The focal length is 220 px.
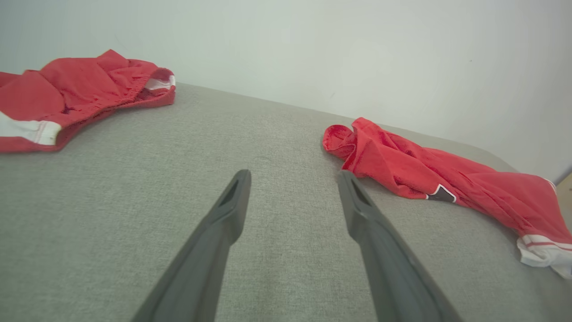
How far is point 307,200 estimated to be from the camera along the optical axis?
23.7 cm

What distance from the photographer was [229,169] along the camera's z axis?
0.244 m

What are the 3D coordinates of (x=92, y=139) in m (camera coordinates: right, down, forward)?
(-0.219, -0.034, 0.235)

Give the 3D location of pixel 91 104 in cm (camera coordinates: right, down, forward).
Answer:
(-23.5, -7.8, 25.1)

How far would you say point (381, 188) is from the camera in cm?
28.4

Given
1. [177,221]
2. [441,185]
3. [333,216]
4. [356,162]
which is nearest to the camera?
[177,221]

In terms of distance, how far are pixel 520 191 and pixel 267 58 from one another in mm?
588

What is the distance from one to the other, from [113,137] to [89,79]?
0.371 ft

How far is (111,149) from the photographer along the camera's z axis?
9.03 inches

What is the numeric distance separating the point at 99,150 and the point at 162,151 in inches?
2.44

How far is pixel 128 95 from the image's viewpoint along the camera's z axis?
288 mm

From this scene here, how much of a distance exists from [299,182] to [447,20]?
26.57 inches

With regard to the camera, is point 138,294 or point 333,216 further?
point 333,216

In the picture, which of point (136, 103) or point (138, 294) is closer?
point (138, 294)

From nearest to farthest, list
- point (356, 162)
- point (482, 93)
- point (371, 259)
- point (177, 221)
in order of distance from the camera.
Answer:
point (371, 259) → point (177, 221) → point (356, 162) → point (482, 93)

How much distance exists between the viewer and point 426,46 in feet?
1.977

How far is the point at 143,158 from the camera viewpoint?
0.228m

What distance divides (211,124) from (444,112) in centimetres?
78.2

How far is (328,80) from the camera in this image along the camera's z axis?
631 millimetres

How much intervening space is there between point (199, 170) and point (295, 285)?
0.149m

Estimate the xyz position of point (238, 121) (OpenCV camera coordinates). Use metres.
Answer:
(-0.074, -0.074, 0.335)

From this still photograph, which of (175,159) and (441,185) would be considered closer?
(175,159)

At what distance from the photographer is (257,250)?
0.186 metres
